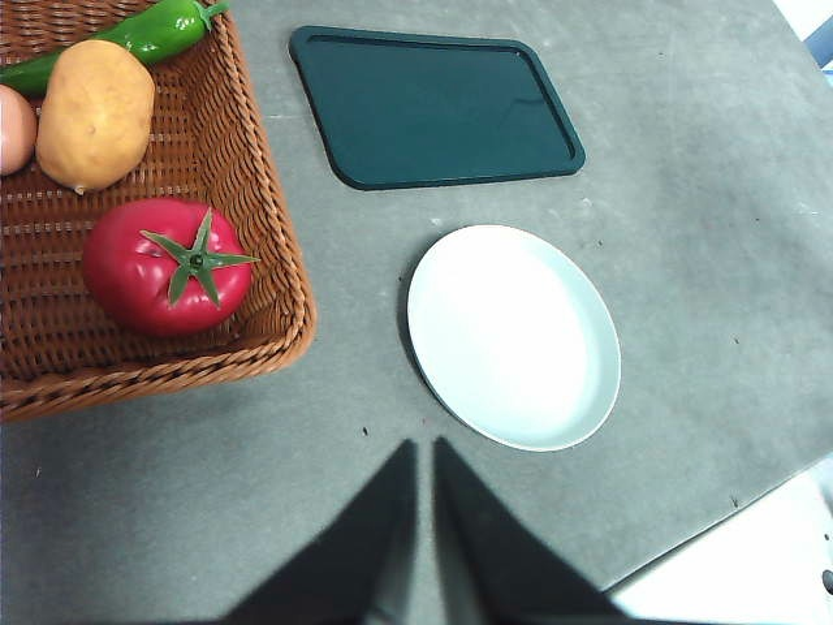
Q1. Should the hand be moved left or right to match up with the glossy red round tomato near (167, 266)?
A1. left

Q2. Which way should I jog the tool to line it up with the brown wicker basket near (266, 216), left or right?
A2. left

Q3. Still short of the brown wicker basket near (266, 216) after the jaws advance 50 cm straight ahead?
A3. No.

